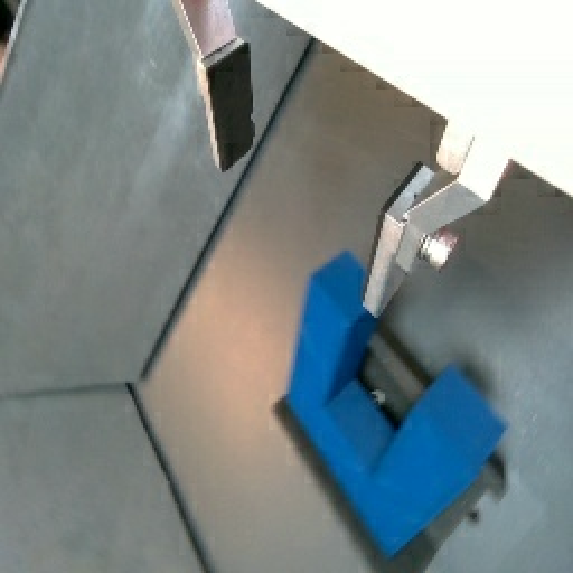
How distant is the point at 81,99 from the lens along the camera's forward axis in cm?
30.9

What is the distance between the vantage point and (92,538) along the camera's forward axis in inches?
12.59

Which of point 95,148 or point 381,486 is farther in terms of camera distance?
point 95,148

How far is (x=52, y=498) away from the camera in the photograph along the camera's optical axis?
1.098ft

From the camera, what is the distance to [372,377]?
0.817ft

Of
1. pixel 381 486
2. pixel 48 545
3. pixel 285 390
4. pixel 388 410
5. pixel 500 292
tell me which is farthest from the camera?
pixel 48 545

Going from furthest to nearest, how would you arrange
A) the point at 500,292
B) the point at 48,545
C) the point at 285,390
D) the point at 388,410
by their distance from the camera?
the point at 48,545, the point at 285,390, the point at 388,410, the point at 500,292

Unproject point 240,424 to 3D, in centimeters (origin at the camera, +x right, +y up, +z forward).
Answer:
(-3.6, -9.3, 31.5)

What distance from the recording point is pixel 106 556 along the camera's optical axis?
1.028 ft

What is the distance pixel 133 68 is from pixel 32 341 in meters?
0.239

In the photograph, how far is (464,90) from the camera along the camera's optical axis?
0.060 meters

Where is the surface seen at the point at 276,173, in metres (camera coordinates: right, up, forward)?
(-0.003, 0.077, 0.318)

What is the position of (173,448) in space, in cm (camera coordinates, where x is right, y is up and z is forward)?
(-10.9, -12.5, 35.6)

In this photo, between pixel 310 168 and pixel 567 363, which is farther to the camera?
pixel 310 168

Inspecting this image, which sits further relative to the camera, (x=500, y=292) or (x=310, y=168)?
(x=310, y=168)

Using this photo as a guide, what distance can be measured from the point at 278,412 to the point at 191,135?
202mm

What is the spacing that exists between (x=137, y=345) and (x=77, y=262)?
0.284 feet

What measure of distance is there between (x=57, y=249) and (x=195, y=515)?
238 mm

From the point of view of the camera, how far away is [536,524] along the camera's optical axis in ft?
0.652

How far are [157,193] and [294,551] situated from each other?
0.265 m

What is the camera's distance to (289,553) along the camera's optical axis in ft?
0.912

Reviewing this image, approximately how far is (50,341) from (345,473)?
12.78 inches

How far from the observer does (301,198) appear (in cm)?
30.2
